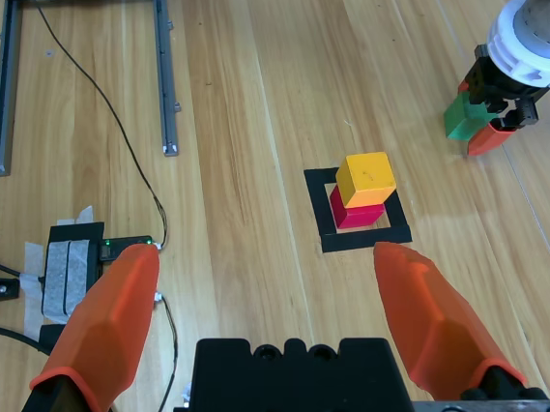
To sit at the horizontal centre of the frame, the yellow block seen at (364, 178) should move left.
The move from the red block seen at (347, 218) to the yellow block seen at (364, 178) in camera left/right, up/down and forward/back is 0.2 inches to the right, 1.4 inches up and 1.6 inches back.
